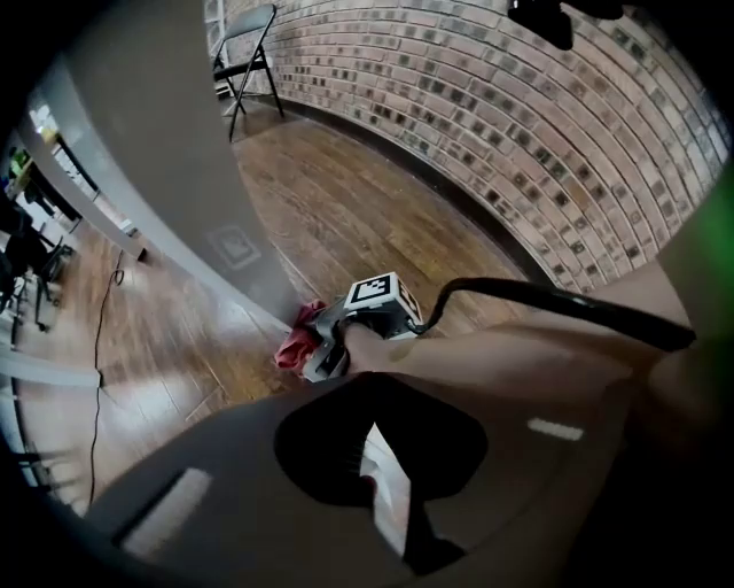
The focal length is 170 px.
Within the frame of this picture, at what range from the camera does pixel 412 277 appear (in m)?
0.498

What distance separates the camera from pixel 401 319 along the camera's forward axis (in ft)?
0.667

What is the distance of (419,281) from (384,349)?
372 mm

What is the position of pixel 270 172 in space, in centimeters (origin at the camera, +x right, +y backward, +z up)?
(-40.2, -55.8, 47.2)

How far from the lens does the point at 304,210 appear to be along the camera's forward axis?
0.515 m

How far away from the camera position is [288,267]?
44.1cm

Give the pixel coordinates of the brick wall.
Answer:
[517, 138]

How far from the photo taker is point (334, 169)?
2.016 feet

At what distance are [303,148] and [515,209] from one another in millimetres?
931

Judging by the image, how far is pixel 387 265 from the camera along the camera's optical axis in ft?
1.626

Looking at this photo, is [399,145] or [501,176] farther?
[399,145]

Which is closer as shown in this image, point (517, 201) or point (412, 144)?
point (517, 201)

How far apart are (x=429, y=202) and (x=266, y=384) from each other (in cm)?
80.2

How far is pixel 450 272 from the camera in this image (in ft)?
1.736

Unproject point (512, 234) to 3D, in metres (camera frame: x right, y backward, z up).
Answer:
(0.556, -0.553, 0.219)

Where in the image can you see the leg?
(172, 172)

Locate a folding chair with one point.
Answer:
[248, 45]

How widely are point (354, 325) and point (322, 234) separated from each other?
37.8cm

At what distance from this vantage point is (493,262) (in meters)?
0.590

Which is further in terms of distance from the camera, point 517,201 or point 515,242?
point 515,242
